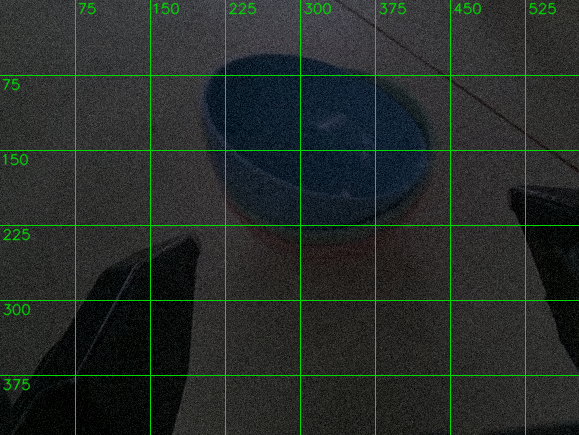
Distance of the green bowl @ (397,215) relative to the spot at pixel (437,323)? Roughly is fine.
Around 77 mm.

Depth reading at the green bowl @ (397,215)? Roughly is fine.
Around 223 mm.

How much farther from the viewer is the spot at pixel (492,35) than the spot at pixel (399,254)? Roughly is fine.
Around 129 mm.

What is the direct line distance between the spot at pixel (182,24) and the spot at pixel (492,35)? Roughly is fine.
Around 277 mm.

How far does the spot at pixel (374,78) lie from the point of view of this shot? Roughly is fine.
Around 284 mm.

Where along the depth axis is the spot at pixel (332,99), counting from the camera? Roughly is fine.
Around 267 mm.

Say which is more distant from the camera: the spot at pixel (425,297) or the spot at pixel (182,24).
The spot at pixel (182,24).

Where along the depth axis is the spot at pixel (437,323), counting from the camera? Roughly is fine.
Around 261 mm.

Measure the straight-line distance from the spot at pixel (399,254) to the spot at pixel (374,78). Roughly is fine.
Around 107 mm.

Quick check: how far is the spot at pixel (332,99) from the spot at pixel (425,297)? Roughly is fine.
Around 124 mm.

